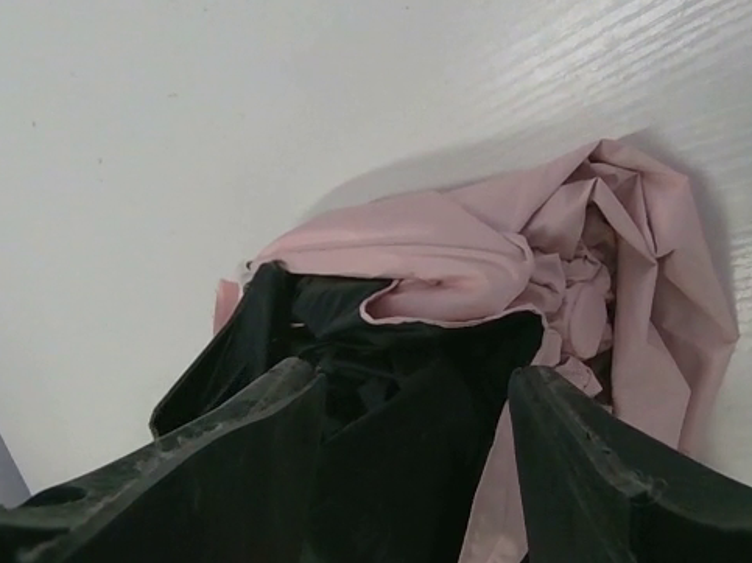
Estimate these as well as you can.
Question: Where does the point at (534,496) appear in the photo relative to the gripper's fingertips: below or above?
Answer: below

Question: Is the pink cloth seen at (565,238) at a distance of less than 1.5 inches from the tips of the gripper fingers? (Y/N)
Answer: N

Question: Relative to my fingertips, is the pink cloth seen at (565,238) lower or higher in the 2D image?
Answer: higher

